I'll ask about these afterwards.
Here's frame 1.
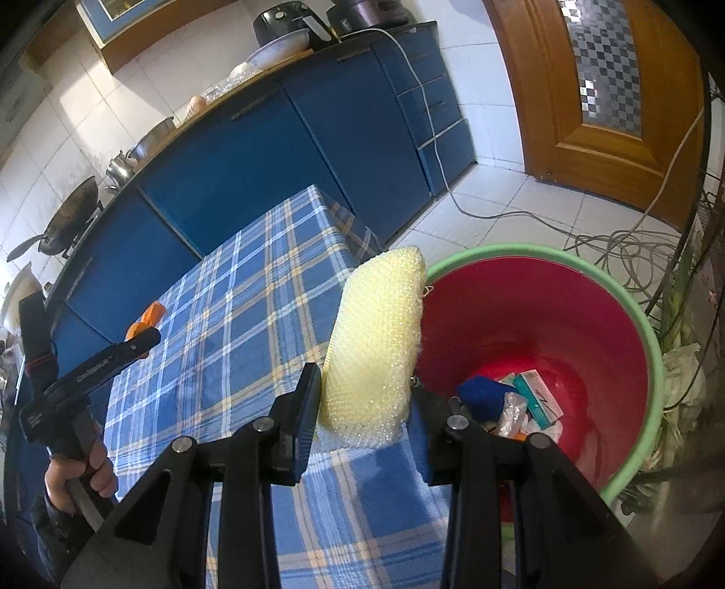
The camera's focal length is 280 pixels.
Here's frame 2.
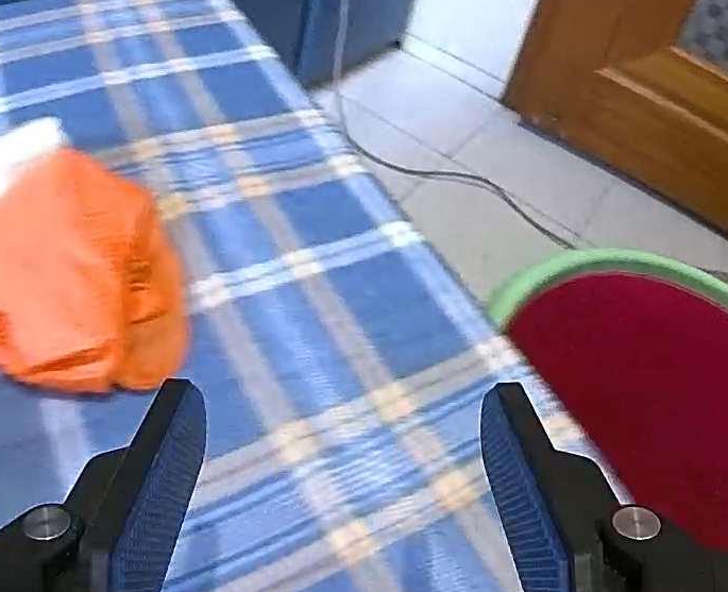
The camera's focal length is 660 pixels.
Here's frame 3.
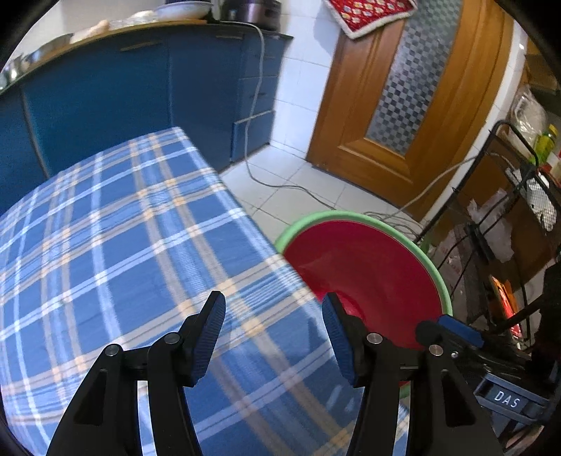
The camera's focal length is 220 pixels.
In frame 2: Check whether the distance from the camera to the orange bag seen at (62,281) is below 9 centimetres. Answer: No
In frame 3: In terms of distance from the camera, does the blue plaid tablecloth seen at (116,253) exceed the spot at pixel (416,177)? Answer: No
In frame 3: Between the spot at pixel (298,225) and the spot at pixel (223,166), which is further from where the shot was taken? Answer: The spot at pixel (223,166)
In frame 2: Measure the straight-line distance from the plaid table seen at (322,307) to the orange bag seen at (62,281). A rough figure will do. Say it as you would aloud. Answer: Ten centimetres
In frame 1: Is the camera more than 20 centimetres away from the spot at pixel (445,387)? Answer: Yes
